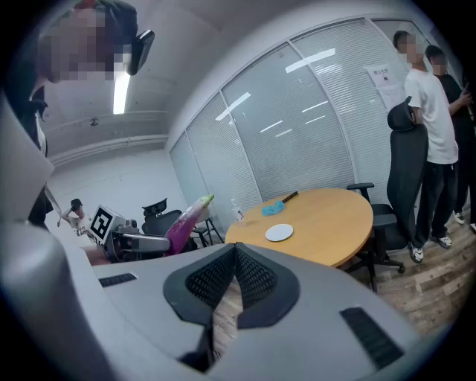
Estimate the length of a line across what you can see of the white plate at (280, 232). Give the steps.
Real size: about 15.0 cm
Edges: (265, 236), (292, 229)
Size in pixels = sqrt((292 - 265)^2 + (236 - 229)^2) = 28 px
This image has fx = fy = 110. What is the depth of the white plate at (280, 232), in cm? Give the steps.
Distance from the camera = focal length * real size / size in pixels = 110 * 15.0 / 28 = 58.9 cm
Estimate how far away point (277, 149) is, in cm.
116.1
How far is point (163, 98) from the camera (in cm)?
196.8
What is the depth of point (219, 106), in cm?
142.0
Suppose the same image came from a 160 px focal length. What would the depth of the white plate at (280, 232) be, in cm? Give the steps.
Distance from the camera = focal length * real size / size in pixels = 160 * 15.0 / 28 = 85.7 cm
